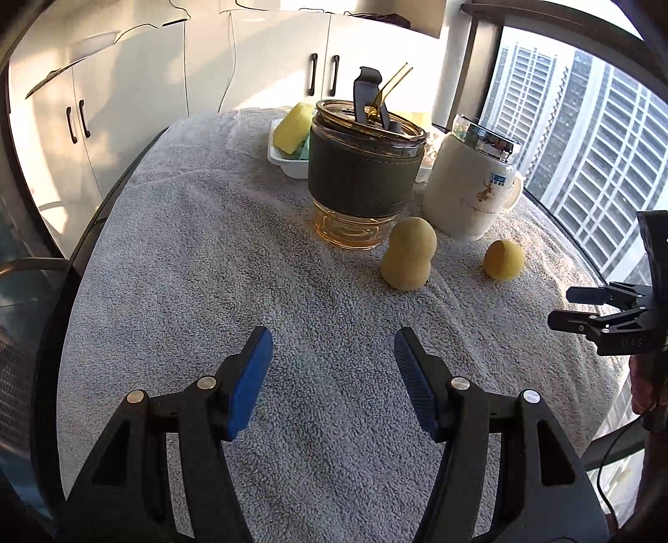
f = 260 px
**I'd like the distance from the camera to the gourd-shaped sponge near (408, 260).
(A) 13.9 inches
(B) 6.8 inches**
B

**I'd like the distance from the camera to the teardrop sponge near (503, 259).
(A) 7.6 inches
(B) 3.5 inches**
A

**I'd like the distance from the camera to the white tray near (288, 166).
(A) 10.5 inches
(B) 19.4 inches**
A

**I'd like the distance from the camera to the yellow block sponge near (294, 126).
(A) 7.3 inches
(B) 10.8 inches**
B

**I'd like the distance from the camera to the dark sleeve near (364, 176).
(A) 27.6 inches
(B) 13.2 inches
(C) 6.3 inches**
C

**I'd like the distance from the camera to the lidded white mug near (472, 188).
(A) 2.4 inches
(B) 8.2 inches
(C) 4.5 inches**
B

